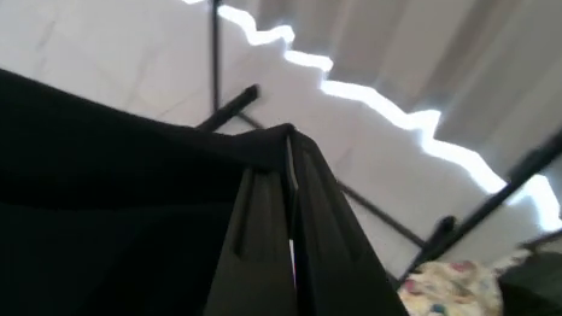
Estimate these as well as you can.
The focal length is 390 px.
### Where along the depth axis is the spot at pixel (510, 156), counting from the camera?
46.1 in.

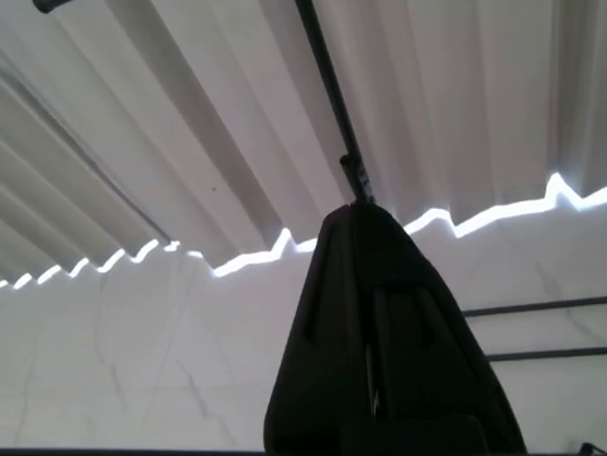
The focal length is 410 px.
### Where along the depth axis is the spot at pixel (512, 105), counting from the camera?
42.7 in.

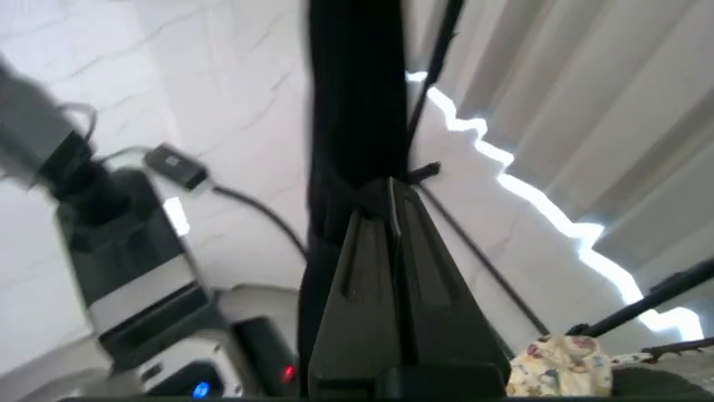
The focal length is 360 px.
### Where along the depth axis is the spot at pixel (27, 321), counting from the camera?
35.9 in.

